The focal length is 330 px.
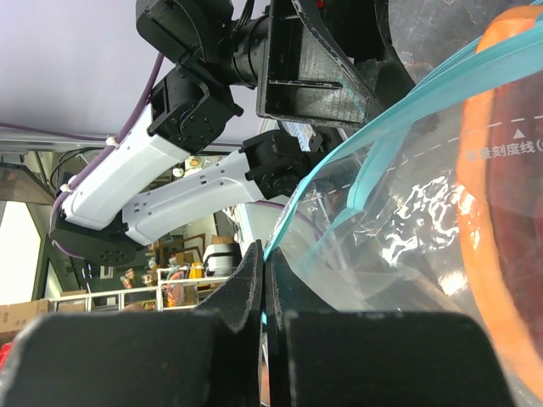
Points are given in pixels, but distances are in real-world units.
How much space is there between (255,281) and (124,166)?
1.008 feet

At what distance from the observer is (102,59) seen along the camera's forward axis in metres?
0.59

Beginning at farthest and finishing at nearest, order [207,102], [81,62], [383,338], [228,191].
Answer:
[81,62] > [228,191] > [207,102] > [383,338]

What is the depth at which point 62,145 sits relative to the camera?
2.257 ft

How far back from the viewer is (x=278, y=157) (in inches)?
17.03

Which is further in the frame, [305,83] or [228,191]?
[228,191]

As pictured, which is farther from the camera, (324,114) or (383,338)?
(324,114)

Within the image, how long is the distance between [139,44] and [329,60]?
0.51m

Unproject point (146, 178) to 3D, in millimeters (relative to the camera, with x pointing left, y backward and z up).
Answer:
(141, -377, 30)

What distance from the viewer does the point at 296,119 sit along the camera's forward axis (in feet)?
0.72

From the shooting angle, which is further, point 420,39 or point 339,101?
point 420,39

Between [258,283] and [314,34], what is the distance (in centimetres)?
16.1

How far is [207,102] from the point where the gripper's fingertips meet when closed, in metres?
0.20

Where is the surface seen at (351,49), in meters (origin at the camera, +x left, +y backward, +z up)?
(-0.064, -0.258, 0.121)

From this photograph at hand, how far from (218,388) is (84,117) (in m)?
0.77

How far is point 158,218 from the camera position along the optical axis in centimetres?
44.5

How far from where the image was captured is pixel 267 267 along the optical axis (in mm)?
113

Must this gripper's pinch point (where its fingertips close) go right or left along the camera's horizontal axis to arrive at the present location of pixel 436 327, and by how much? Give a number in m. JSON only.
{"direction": "right", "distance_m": 0.019}

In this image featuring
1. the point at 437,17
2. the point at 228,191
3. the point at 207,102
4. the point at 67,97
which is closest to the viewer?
the point at 207,102

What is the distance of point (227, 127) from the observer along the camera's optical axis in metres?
0.80

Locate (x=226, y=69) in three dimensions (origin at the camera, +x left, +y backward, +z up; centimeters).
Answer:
(3.8, -29.6, 12.0)

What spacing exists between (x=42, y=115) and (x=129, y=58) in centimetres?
21.7

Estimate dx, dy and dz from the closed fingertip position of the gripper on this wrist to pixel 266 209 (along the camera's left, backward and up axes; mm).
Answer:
(7, -778, 5)

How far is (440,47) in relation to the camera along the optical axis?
0.34 metres

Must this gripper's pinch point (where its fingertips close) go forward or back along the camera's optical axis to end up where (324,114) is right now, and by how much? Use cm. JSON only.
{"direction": "forward", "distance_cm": 6.2}

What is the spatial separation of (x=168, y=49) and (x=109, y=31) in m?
0.37

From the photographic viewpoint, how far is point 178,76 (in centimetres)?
31.2
